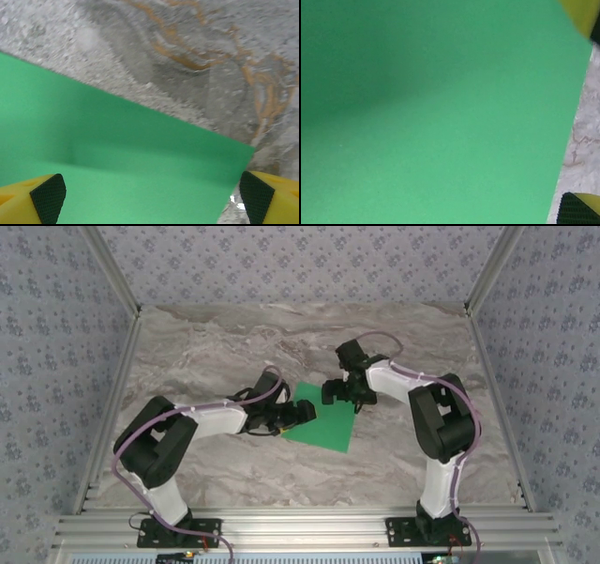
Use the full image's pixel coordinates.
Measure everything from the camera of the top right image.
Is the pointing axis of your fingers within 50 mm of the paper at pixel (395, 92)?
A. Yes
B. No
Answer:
A.
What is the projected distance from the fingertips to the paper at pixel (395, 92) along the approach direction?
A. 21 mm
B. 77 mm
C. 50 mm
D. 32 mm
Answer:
D.
